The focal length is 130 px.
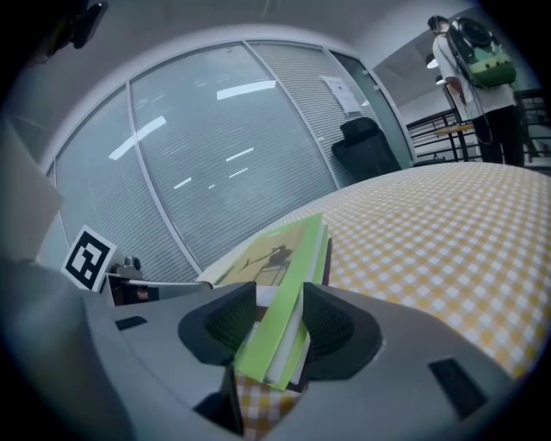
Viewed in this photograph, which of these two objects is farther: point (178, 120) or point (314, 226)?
point (178, 120)

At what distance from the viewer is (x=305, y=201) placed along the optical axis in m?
0.85

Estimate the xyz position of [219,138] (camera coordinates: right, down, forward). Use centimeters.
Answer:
(-34.4, -49.7, 66.5)

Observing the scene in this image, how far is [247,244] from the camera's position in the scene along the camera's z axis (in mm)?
538

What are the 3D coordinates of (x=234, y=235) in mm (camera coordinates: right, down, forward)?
(-244, 83, 733)

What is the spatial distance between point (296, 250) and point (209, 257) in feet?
2.32

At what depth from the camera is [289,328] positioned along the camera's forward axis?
8.6 centimetres

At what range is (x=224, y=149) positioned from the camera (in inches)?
26.78

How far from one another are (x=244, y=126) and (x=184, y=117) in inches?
15.46

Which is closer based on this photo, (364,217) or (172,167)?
(364,217)

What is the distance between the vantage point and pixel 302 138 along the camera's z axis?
818 millimetres

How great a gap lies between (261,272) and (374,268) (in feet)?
0.47

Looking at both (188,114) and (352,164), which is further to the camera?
(352,164)

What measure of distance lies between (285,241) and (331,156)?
94.7cm

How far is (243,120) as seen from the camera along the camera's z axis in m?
0.69

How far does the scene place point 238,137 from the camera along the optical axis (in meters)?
0.70

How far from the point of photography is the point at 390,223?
18.7 cm

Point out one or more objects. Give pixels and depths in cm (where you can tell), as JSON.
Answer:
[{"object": "green book", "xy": [285, 258], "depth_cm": 15.1}, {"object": "backpack", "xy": [481, 69]}, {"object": "dark book", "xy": [327, 267], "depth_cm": 18.7}]
